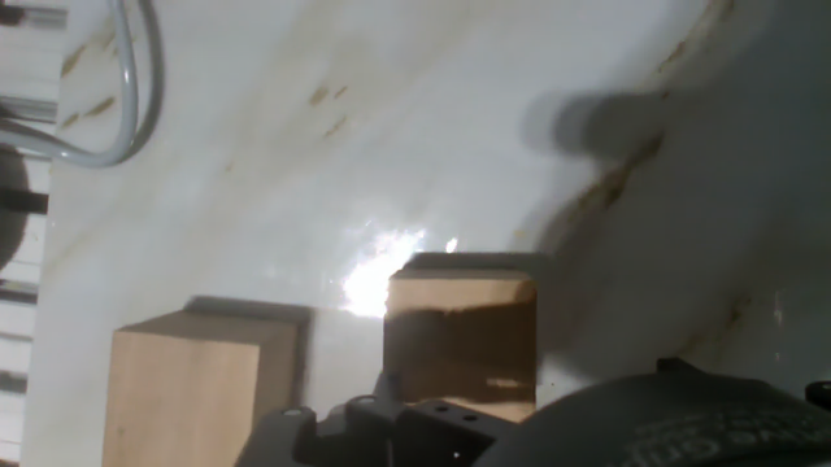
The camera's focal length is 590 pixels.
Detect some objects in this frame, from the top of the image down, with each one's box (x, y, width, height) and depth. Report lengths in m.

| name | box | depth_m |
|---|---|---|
| wooden block | [383, 270, 153, 150] | 0.220 |
| wooden block | [103, 311, 194, 156] | 0.228 |

